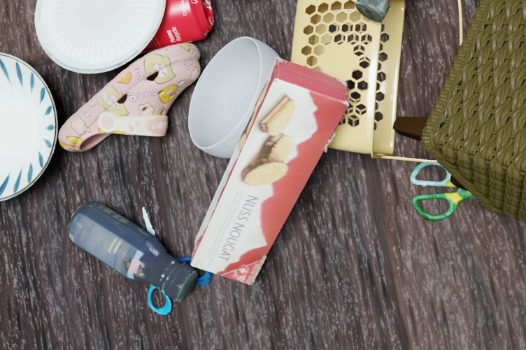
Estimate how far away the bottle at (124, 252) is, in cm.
73.7
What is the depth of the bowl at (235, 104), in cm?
70.9
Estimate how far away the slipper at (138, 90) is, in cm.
74.0
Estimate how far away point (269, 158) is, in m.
0.630
